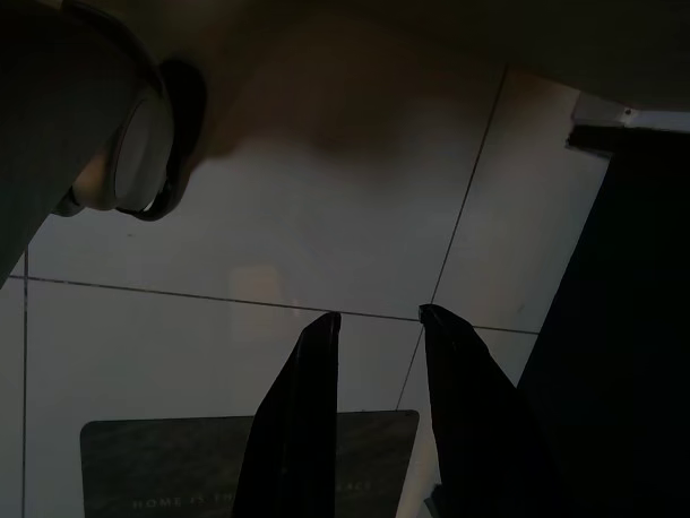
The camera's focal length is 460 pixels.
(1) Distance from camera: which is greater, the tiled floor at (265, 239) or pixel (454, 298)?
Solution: Pixel (454, 298)
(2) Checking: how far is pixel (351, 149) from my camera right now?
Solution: 57.9 cm
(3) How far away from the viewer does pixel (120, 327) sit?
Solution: 60.4 cm
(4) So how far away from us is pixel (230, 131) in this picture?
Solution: 53.6 cm
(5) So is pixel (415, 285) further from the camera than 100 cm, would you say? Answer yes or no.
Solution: No
